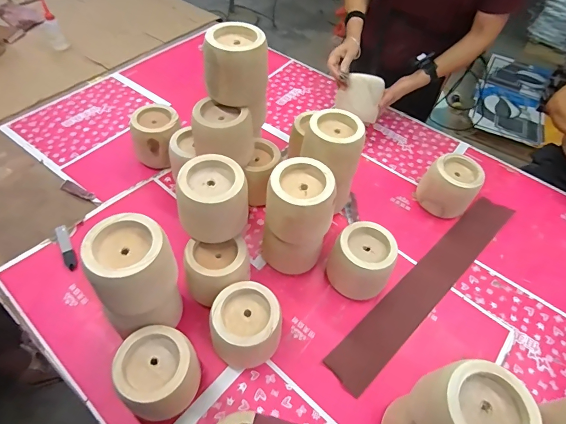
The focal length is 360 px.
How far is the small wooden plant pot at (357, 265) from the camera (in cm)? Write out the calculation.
Opposite edges: (380, 225), (345, 297)
Real size parallel to the image plane ≈ 17.6 cm
Apparent size = √((380 - 345)² + (297 - 225)²) = 80 px
Depth = focal length × real size / apparent size = 360 × 17.6 / 80 = 79.2 cm
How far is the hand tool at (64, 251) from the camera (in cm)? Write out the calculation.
Opposite edges: (59, 225), (73, 270)
Real size parallel to the image plane ≈ 10.9 cm
Apparent size = √((73 - 59)² + (270 - 225)²) = 47 px
Depth = focal length × real size / apparent size = 360 × 10.9 / 47 = 83.5 cm
